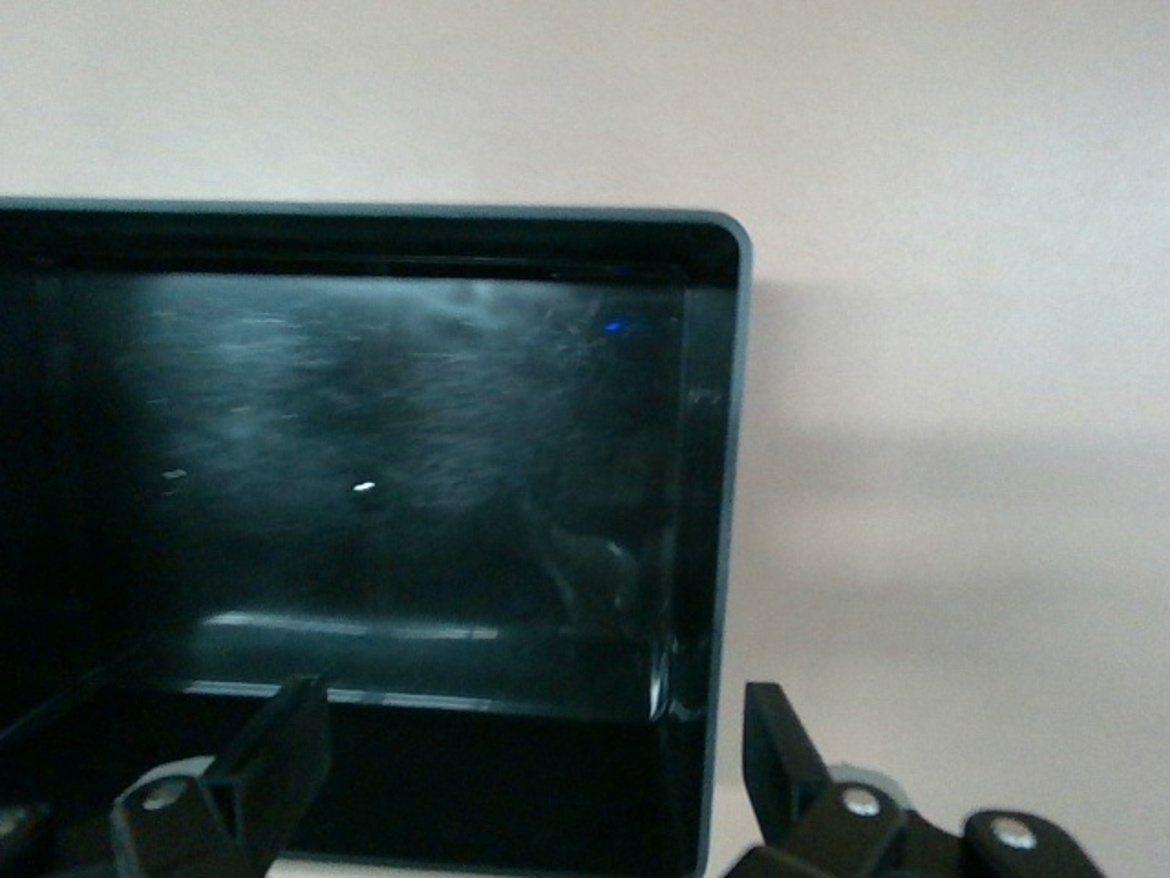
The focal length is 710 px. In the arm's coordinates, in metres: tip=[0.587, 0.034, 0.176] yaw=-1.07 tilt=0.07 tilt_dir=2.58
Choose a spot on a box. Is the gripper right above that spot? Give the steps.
Box: at (399, 452)
Going straight down, the gripper lands at: (586, 515)
Error right in the image ≈ -0.087 m
Error up in the image ≈ 0.029 m
Image right, in the arm's axes = (cos(yaw), sin(yaw)) = (cos(-1.07), sin(-1.07)) = (0.480, -0.877)
Image up, in the arm's axes = (-sin(yaw), cos(yaw)) = (0.877, 0.480)
Move = error right × image right + error up × image up = -0.087 × (0.480, -0.877) + 0.029 × (0.877, 0.480) = (-0.016, 0.090) m
Goal = tip + move = (0.587, 0.034) + (-0.016, 0.090) = (0.571, 0.124) m
Length of the move = √((-0.016)² + 0.090²) = 0.091 m
Lined up (within 0.02 m)? 0.091 ≥ 0.02, so no
